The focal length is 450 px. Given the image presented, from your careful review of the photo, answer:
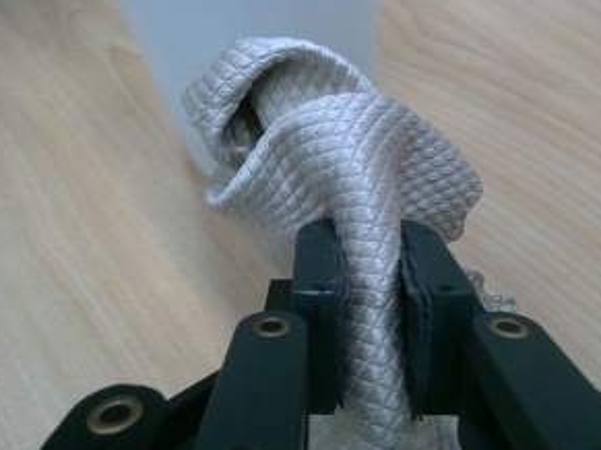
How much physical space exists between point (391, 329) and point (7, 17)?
0.921ft

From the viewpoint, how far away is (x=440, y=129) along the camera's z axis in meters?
0.193

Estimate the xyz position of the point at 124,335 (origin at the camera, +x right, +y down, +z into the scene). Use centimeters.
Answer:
(-6.1, 3.9, 16.0)

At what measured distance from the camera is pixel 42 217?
0.615ft

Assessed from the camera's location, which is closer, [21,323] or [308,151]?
[308,151]

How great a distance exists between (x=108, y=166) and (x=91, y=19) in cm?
10.3

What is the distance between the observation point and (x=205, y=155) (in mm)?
185

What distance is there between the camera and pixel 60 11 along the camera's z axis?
25.4 centimetres

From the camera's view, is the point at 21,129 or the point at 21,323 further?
the point at 21,129

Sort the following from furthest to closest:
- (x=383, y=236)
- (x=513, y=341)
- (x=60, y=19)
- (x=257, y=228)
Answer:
(x=60, y=19) > (x=257, y=228) > (x=383, y=236) > (x=513, y=341)

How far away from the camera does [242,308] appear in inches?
6.35

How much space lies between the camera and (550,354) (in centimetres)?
6.1

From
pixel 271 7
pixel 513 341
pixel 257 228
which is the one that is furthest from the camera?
pixel 271 7

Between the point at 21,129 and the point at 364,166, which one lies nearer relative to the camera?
the point at 364,166

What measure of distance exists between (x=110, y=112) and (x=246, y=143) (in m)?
0.124

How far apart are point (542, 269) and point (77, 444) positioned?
156mm

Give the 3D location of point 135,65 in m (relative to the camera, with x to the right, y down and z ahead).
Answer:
(-0.082, -0.080, 0.228)

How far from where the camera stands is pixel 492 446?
6.1cm

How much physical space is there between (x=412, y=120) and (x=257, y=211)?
4.2cm

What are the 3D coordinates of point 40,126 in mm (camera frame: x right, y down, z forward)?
(-119, -45, 212)

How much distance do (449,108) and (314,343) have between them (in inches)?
6.18

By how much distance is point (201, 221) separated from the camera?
0.180 m

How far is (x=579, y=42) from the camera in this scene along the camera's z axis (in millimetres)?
213
